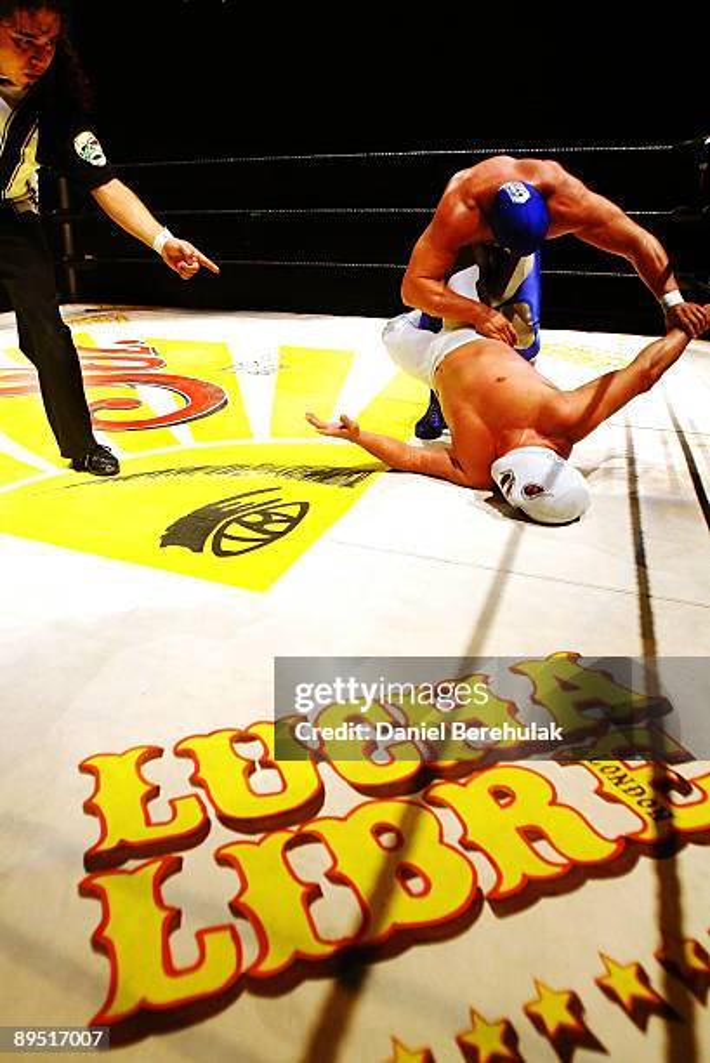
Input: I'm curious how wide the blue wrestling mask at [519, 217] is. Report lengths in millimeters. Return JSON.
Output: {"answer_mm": 201}
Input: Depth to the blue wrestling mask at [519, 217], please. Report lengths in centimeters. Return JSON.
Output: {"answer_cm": 312.1}
